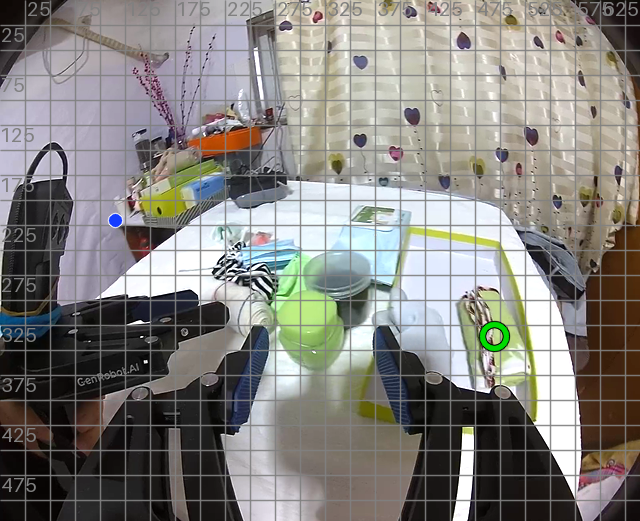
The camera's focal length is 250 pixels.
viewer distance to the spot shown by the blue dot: 89.6 centimeters
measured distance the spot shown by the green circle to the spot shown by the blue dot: 139.7 centimeters
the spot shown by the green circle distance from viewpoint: 17.4 centimeters
